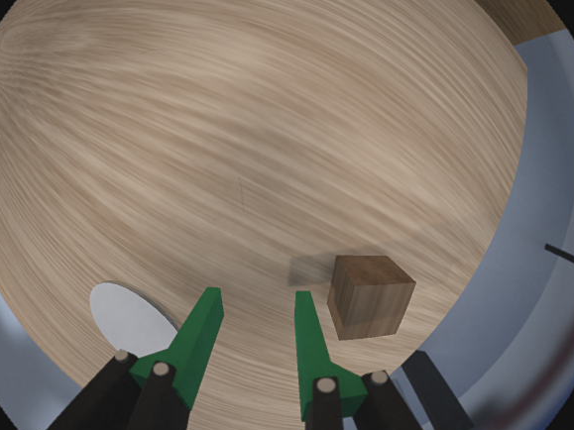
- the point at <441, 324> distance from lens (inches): 46.8
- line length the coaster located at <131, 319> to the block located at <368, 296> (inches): 6.5
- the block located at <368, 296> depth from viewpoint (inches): 3.3
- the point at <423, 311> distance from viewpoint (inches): 5.1
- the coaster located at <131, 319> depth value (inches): 4.6
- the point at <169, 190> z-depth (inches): 4.0
